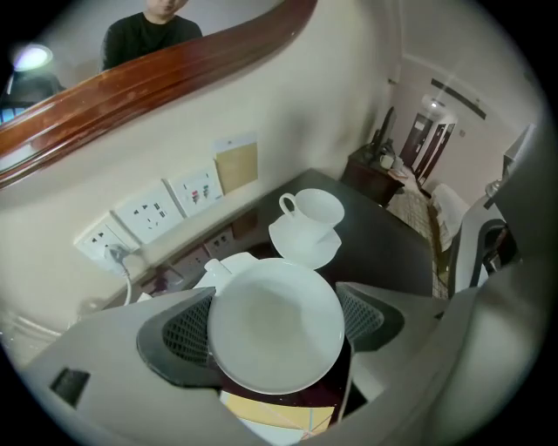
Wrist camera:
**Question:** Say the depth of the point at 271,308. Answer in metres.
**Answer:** 0.083 meters, roughly.

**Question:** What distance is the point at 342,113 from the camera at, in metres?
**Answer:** Somewhere near 0.468 meters.

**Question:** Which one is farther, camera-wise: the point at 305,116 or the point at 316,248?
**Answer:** That's the point at 305,116.

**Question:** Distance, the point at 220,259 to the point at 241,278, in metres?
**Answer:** Best guess: 0.187 meters.

